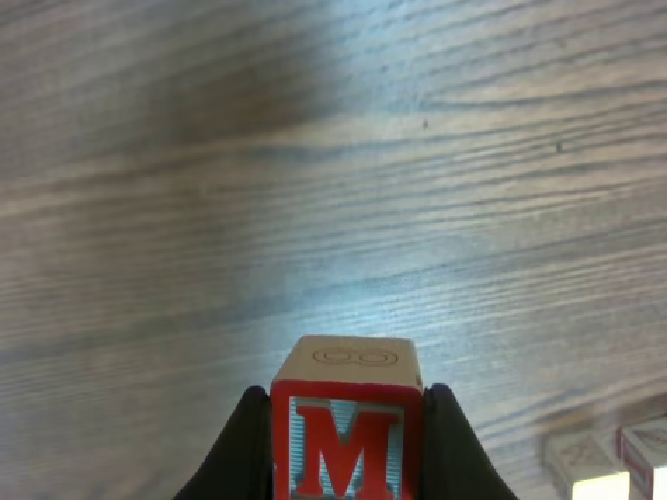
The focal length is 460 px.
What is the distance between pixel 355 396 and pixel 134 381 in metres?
0.174

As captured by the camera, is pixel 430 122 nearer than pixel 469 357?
Yes

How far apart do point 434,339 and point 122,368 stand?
0.150 meters

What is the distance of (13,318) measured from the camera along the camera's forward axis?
0.664 feet

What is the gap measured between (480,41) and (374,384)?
5.65 inches

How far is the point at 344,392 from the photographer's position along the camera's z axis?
83 mm

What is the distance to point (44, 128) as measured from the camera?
0.172 metres

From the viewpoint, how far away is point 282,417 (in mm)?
83

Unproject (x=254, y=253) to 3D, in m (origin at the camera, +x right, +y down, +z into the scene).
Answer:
(-0.034, 0.001, 0.198)

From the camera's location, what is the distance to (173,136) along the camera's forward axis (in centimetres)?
17.7

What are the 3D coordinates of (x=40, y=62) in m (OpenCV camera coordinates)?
(-0.105, -0.067, 0.163)

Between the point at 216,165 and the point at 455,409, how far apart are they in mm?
137

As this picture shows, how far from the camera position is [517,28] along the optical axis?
0.556 ft

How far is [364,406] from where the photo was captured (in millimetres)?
82

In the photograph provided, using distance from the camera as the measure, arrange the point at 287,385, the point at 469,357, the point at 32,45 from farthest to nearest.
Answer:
the point at 469,357 → the point at 32,45 → the point at 287,385

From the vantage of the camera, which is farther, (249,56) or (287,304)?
(287,304)

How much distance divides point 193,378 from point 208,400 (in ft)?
0.051

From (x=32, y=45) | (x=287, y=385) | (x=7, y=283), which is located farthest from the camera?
(x=7, y=283)

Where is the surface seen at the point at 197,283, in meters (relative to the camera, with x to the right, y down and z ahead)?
(-0.060, 0.015, 0.202)

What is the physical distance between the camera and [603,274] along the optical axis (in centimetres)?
21.5

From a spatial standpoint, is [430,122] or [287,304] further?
[287,304]

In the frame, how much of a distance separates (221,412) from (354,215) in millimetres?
123

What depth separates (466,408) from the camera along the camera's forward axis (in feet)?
0.792
